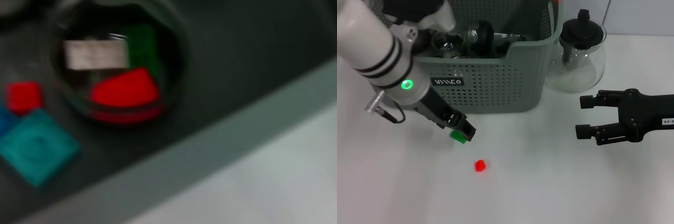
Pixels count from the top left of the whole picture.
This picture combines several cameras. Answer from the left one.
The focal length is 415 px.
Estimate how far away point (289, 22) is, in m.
0.290
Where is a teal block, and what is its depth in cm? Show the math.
Location: (38, 147)
Endpoints: (15, 125), (61, 170)
Apparent span = √((61 − 15)² + (170 − 125)²) = 64 px
Real span ≈ 3.5 cm
Depth = focal length × real span / apparent span = 415 × 3.5 / 64 = 22.7 cm
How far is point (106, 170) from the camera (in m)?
0.240
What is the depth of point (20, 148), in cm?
22.7
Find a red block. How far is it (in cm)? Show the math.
Location: (24, 96)
Endpoints: (22, 82), (26, 113)
Apparent span = √((26 − 22)² + (113 − 82)²) = 31 px
Real span ≈ 1.9 cm
Depth = focal length × real span / apparent span = 415 × 1.9 / 31 = 25.4 cm
